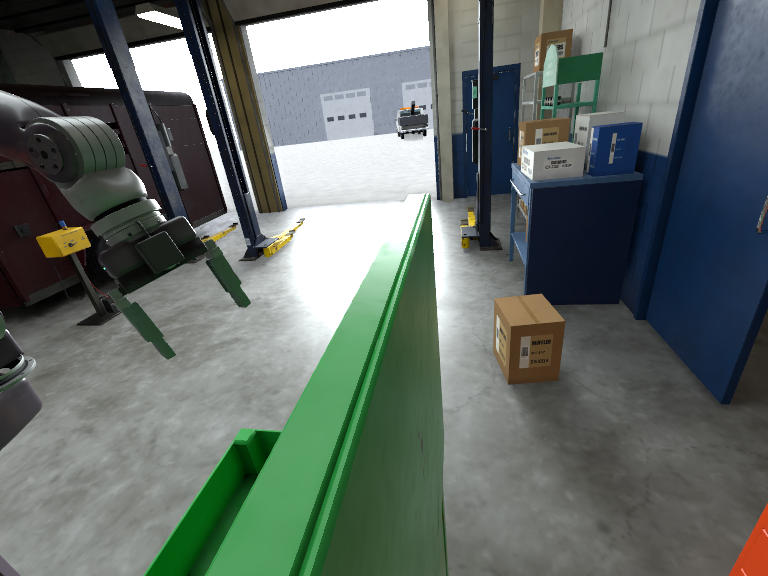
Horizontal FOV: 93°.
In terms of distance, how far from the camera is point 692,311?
2082mm

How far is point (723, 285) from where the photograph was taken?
1832 mm

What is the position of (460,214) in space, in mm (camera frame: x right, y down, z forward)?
(1214, -1167, 5734)

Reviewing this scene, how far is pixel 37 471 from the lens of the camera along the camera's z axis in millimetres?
2002

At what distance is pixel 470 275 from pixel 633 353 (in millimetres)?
1614

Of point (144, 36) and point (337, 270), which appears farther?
point (144, 36)

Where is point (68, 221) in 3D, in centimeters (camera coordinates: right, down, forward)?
(-359.9, -75.8, 412.0)

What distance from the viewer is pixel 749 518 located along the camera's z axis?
1394 millimetres

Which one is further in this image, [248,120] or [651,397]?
[248,120]

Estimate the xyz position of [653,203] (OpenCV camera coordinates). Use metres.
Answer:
(1.787, -0.560, 2.395)

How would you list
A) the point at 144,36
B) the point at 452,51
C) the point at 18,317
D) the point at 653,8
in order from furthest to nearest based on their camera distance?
1. the point at 144,36
2. the point at 452,51
3. the point at 18,317
4. the point at 653,8

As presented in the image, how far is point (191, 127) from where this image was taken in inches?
238.61

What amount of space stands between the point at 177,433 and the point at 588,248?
3046 mm

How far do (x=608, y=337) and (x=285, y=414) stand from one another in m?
2.211

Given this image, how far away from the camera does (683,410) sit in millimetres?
1881

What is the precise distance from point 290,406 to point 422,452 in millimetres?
2087

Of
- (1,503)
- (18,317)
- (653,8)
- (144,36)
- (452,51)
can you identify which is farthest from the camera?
(144,36)

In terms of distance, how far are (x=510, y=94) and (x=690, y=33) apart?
14.148 feet

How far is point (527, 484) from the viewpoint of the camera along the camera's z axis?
1617mm

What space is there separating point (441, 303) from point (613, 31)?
261.6 centimetres

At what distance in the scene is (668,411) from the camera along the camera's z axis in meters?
1.886

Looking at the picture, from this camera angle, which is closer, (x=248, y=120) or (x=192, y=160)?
(x=192, y=160)

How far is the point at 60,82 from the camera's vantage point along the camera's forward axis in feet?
23.256
